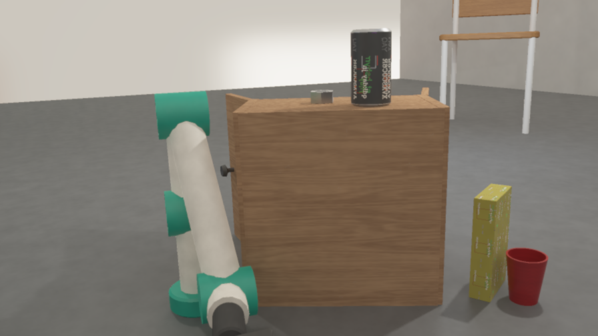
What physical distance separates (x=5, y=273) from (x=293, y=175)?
0.67 m

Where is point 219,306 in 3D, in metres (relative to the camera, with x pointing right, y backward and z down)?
(-0.108, -0.700, 0.189)

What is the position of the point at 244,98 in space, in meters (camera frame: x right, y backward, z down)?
(-0.109, -1.027, -0.140)

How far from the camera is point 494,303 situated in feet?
2.85

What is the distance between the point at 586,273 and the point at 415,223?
15.48 inches

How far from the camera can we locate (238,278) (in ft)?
2.50

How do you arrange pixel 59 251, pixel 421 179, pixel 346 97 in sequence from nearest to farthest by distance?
pixel 421 179 < pixel 346 97 < pixel 59 251

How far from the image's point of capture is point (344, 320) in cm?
83.1

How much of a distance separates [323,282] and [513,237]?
1.734 feet

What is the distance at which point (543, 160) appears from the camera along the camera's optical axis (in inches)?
73.07

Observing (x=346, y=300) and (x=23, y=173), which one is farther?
(x=23, y=173)

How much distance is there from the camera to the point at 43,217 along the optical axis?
1401 mm

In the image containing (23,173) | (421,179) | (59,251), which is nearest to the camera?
(421,179)

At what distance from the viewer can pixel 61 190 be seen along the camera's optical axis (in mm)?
1664

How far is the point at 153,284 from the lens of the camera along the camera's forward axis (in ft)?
3.21

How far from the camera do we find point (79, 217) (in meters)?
1.39

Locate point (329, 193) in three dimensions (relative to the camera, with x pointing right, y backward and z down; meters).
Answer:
(0.049, -0.829, 0.042)

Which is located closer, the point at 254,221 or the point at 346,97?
the point at 254,221

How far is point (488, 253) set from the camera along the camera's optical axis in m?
0.85

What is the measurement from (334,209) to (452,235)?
45.9 cm

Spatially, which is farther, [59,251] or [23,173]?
[23,173]

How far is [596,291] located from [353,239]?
448mm

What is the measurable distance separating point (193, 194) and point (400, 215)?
33.2cm
